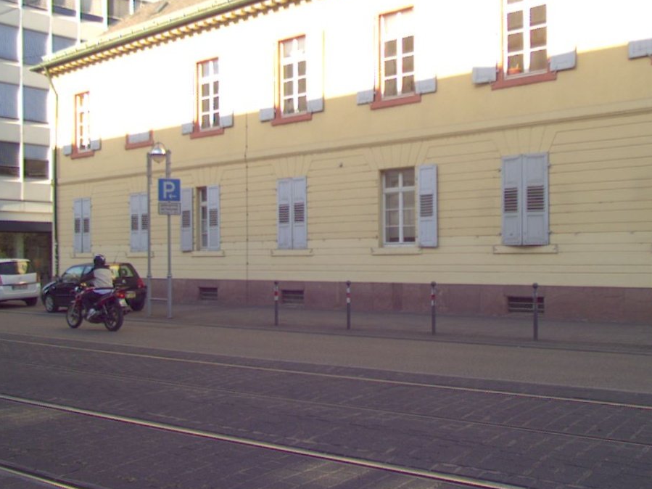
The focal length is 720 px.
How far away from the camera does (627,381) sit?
871 centimetres

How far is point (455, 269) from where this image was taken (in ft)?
58.4

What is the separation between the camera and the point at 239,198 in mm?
22245

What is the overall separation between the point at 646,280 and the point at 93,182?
1945cm

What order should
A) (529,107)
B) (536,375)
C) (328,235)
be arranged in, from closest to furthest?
(536,375)
(529,107)
(328,235)

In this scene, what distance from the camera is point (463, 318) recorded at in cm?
1723

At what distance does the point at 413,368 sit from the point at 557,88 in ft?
29.4

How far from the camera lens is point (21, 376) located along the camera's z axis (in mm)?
8764

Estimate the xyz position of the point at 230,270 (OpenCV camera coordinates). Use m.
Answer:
(-2.96, 0.78, 22.46)

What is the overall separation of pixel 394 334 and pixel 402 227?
5.01 m

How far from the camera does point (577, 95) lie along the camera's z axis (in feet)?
52.6

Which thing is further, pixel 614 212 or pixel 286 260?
pixel 286 260

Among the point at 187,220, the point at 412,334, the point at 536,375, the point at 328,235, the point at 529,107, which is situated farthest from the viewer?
the point at 187,220

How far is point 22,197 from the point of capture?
40554 mm

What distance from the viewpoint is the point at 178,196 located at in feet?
62.1

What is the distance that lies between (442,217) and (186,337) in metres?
7.03

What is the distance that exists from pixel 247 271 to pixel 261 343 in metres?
8.64

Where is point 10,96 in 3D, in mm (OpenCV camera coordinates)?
(-17813, -8132, 40316)

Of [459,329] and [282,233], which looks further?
[282,233]

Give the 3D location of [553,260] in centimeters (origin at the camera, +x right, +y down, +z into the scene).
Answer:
(507, 34, 1634)

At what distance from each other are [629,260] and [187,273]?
13.7m

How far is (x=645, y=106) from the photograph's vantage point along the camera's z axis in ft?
49.5

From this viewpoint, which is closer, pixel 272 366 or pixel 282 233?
pixel 272 366
